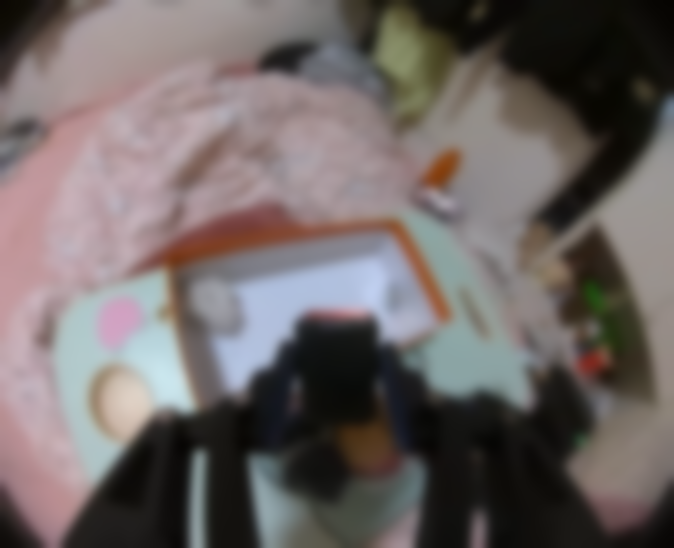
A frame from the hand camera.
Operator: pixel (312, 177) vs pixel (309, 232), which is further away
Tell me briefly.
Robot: Probably pixel (312, 177).
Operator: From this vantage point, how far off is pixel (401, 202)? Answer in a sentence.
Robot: It's about 707mm away.
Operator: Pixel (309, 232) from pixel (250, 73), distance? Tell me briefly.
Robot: roughly 1099mm
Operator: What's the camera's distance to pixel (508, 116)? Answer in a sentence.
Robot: Its depth is about 554mm.
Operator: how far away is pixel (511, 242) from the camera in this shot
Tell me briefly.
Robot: Close to 707mm.
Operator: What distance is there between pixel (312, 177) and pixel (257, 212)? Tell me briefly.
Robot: approx 344mm
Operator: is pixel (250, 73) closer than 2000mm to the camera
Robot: Yes
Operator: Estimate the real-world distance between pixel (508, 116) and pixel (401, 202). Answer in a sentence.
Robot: I'd say 484mm.
